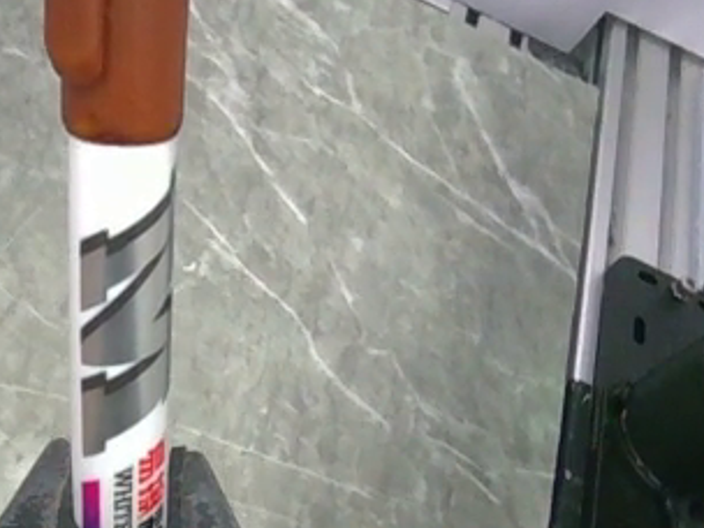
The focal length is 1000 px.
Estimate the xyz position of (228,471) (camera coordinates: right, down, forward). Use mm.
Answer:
(-48, 80, 379)

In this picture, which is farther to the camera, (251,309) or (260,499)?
(251,309)

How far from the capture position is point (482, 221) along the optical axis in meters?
0.516

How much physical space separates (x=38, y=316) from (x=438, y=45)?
29.7 cm

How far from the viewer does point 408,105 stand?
542 mm

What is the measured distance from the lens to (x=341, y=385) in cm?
42.4

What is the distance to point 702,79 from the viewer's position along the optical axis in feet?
2.155

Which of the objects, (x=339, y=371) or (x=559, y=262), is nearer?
(x=339, y=371)

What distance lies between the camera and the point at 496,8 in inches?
25.41

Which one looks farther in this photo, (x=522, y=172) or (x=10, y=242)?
(x=522, y=172)

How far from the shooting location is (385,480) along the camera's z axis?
1.334ft

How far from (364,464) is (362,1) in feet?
0.921

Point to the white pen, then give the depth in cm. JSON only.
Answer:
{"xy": [121, 323], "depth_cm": 9.4}

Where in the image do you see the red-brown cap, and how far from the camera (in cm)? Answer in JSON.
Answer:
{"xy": [119, 10], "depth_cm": 8.5}

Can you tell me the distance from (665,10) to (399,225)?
264mm

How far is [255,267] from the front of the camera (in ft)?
1.442

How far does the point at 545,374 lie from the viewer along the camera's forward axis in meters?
0.476

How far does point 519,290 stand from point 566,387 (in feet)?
0.172

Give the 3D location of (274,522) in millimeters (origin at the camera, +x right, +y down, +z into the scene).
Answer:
(-30, 98, 375)
